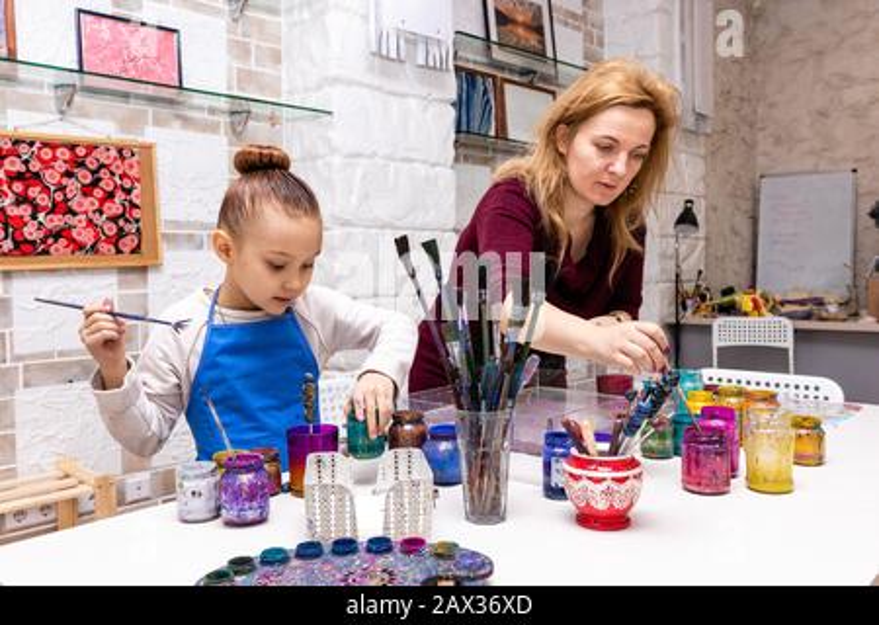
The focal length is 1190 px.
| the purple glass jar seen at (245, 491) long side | 0.08 m. |
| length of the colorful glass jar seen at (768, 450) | 0.10 m. |
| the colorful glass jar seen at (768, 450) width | 0.06 m. |
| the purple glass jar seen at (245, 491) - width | 0.06 m. |
